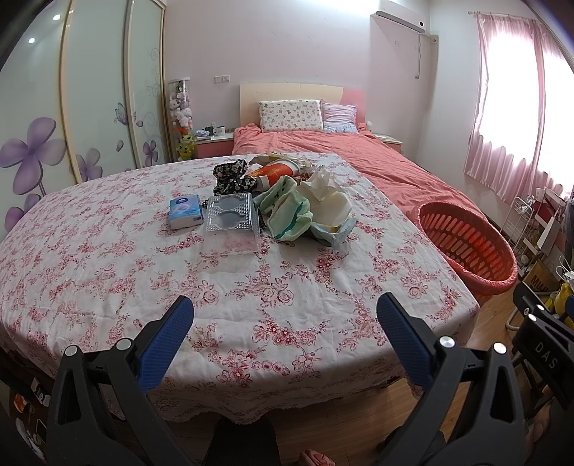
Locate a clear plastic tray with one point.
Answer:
(231, 224)

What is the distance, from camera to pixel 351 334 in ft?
0.60

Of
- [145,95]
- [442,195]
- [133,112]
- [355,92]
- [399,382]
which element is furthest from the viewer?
[355,92]

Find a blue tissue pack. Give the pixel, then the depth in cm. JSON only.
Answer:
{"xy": [185, 212], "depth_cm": 30.7}

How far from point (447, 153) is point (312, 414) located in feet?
10.40

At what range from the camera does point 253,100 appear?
2.08m

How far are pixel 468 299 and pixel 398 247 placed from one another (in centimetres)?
13.0

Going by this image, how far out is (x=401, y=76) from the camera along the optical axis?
213.4 centimetres

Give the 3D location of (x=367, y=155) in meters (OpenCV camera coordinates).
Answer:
(0.657, -0.634, 1.614)

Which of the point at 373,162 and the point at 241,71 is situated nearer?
the point at 373,162

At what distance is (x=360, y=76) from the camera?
212.5cm

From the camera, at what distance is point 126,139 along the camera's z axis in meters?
1.30

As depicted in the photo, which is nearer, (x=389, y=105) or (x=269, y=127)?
(x=269, y=127)

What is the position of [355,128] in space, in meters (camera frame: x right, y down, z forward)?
(0.786, -1.197, 2.223)

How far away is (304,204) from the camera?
0.28 metres

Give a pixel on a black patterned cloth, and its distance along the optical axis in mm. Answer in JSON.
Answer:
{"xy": [231, 176], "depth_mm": 360}

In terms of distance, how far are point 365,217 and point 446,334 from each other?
224mm

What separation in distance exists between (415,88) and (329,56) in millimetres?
1352

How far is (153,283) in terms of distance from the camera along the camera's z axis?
22.0 cm

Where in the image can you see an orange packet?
(278,171)

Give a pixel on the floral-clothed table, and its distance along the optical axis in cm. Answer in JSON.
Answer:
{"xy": [108, 258], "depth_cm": 24.5}

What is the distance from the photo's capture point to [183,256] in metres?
0.26
